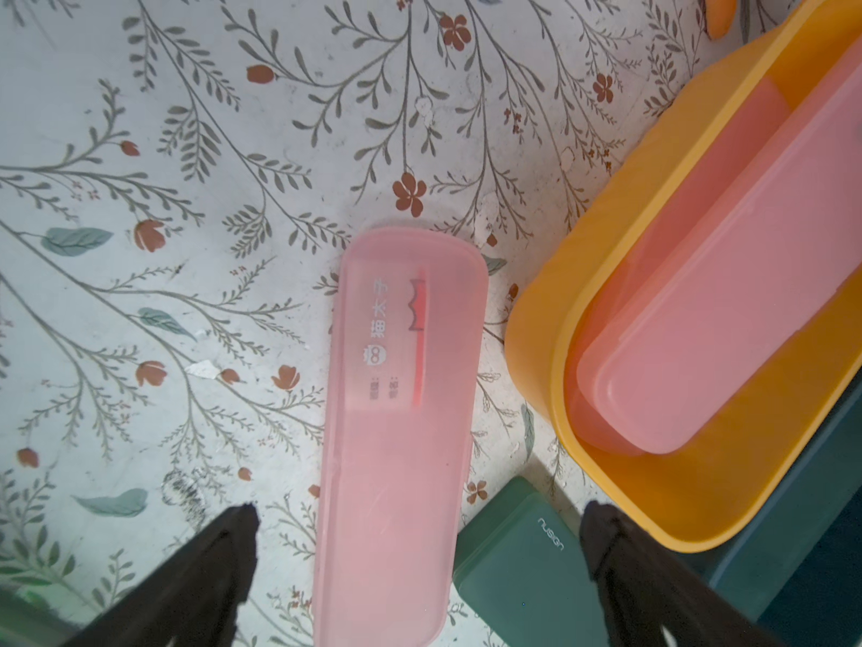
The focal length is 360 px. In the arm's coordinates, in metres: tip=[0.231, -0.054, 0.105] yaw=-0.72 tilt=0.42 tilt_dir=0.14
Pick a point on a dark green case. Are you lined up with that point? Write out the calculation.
Dark green case: pixel (520, 565)
Where the gripper would land: (382, 407)
Offset right in the picture ≈ 0.072 m
Offset up in the picture ≈ -0.090 m
Picture right, in the arm's axes = (cos(yaw), sin(yaw)) = (cos(-0.72), sin(-0.72)) = (0.752, -0.659)
Picture up, in the arm's axes = (-sin(yaw), cos(yaw)) = (0.659, 0.752)
Move = offset right · picture right + offset up · picture up = 0.072 · (0.752, -0.659) + (-0.090) · (0.659, 0.752) = (-0.005, -0.115) m
Target = tip + move = (0.231, -0.054) + (-0.005, -0.115) = (0.226, -0.169) m
Distance to move = √((-0.005)² + (-0.115)²) = 0.115 m
Lined up (within 0.02 m)? 0.115 ≥ 0.02, so no
